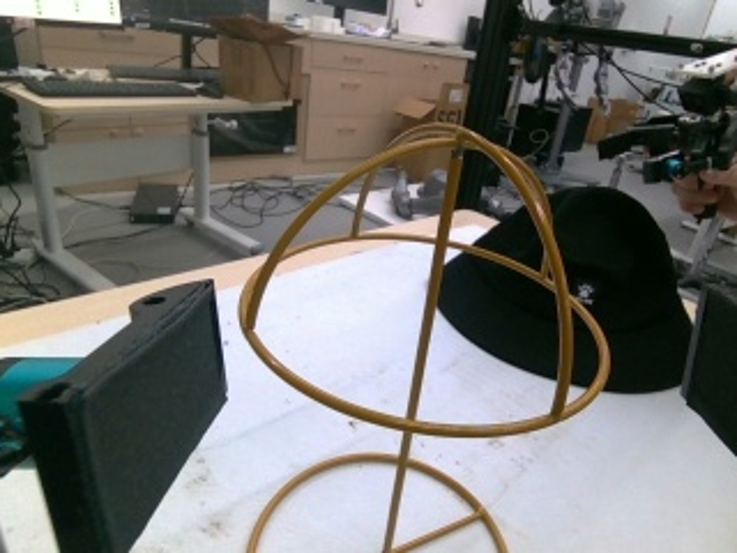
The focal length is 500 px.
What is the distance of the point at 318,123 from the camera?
3.056 meters

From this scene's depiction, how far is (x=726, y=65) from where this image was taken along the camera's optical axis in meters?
0.462

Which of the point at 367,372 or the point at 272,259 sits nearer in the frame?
the point at 272,259

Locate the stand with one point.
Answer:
[427, 346]

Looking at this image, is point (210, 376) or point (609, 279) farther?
point (609, 279)

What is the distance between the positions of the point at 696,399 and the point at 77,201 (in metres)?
2.720

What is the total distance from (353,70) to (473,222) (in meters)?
2.456

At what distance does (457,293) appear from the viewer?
58.7 centimetres

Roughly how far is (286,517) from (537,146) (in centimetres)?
369.9

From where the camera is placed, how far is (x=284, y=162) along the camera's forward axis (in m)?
3.083

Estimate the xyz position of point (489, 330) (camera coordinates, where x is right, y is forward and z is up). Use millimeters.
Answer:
(132, 539, -59)

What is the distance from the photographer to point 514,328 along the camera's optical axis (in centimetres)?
53.9

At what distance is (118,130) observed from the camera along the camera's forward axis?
1.995m

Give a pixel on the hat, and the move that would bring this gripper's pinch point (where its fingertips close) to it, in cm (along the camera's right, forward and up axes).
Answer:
(583, 286), offset (22.0, 42.3, -0.4)

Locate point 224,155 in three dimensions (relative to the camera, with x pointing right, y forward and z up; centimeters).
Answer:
(-81.3, 290.2, 68.8)

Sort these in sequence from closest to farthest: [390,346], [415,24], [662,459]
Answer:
[662,459] < [390,346] < [415,24]

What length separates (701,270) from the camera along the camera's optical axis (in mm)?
2304

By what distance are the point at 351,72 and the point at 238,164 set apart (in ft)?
2.897

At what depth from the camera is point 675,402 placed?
475mm
